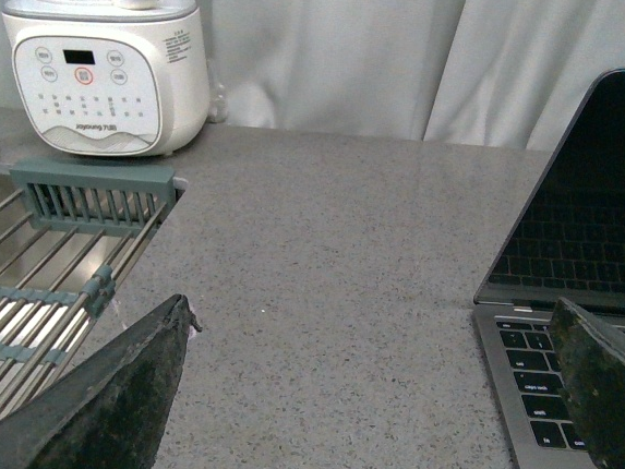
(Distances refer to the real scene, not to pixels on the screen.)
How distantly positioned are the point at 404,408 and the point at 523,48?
0.536 metres

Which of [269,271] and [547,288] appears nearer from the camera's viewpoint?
[547,288]

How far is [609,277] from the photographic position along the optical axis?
324mm

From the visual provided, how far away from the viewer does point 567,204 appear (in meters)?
0.268

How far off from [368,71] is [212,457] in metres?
0.519

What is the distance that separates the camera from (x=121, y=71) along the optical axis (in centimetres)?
47.6

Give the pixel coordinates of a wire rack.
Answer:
(52, 259)

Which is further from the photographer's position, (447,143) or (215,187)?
(447,143)

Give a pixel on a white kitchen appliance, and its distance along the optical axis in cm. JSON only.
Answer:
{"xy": [106, 67], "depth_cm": 47.3}

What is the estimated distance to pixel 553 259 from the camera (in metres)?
0.311

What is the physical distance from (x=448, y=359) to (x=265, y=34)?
0.527 m

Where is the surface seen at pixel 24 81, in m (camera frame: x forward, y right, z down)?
(0.481, -0.316, -0.168)

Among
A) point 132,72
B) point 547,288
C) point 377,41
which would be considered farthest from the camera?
point 377,41

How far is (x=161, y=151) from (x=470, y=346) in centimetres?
42.8

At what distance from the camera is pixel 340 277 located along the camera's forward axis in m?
0.390

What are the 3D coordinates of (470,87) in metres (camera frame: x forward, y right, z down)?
(0.615, 0.228, -0.212)

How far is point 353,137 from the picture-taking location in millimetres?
656

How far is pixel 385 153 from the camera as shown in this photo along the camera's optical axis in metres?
0.617

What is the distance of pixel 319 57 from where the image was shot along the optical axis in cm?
60.5
